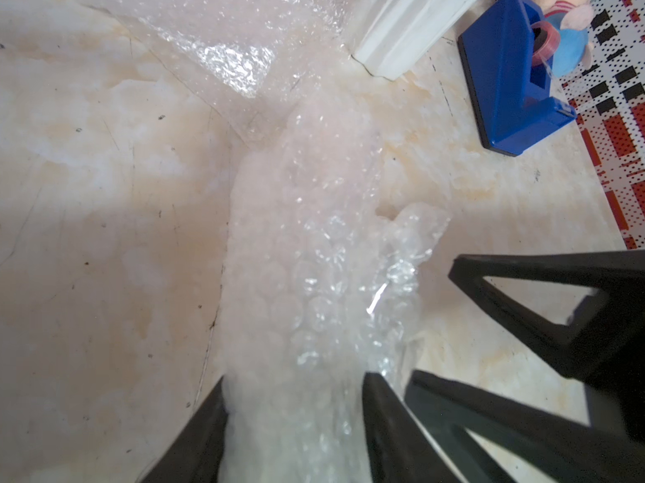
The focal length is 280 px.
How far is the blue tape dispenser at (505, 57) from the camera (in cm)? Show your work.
True size ≈ 15.3 cm
Opposite edges: (489, 8), (534, 144)
Apparent size = √((534 - 489)² + (144 - 8)²) = 143 px
Distance from the camera = focal length · true size / apparent size = 280 · 15.3 / 143 = 30.0 cm
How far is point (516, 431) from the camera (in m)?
0.08
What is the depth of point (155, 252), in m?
0.14
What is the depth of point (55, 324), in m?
0.12
